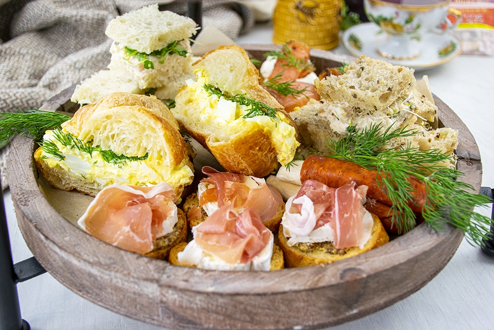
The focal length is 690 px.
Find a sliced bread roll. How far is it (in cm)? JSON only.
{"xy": [116, 147], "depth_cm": 42.8}
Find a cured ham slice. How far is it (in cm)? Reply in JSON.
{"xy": [132, 215], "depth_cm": 38.9}
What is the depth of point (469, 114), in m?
0.653
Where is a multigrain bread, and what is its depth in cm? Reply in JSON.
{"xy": [366, 113], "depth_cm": 42.8}
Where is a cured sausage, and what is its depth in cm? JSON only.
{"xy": [359, 176], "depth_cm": 41.2}
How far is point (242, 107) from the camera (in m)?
0.435
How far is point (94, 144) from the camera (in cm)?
43.1
